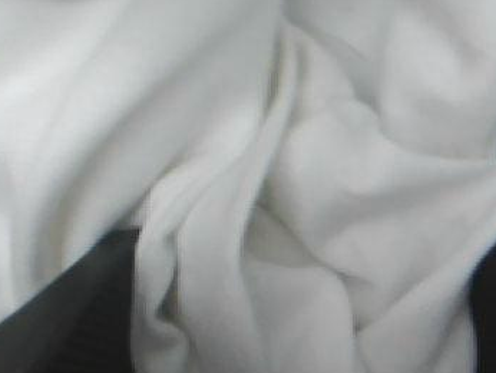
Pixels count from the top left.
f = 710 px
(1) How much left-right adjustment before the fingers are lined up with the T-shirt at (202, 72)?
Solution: 1.7 centimetres to the left
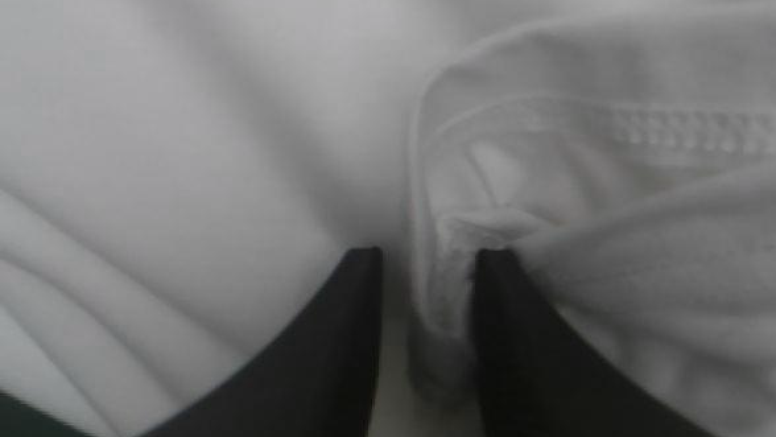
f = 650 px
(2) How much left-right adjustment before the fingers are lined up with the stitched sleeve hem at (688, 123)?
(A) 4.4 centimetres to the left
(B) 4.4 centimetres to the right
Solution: B
